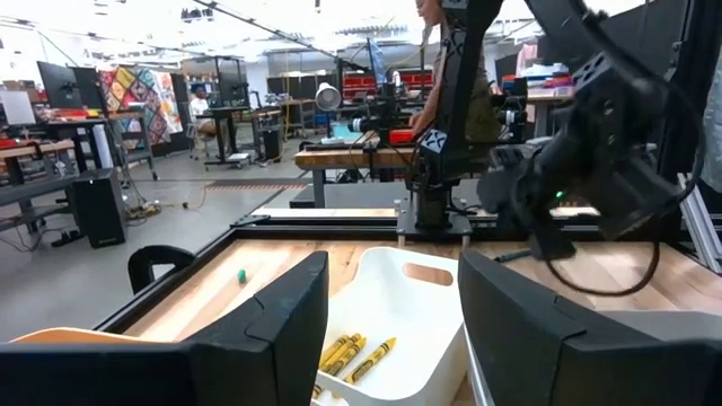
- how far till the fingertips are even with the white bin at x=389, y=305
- 25.0 centimeters
